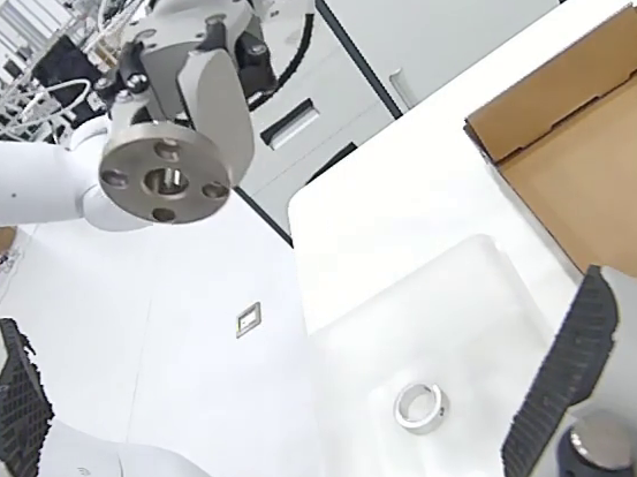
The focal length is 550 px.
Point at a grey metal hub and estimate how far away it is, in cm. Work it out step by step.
Position in the image: (160, 171)
Endpoints: (99, 172), (230, 172)
Apparent size = 230 - 99 = 131 px
Real size ≈ 5.6 cm
Distance from the camera = focal length × real size / apparent size = 550 × 5.6 / 131 = 23.5 cm
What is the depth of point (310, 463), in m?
1.608
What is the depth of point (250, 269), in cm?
253.7
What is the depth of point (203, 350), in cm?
239.1
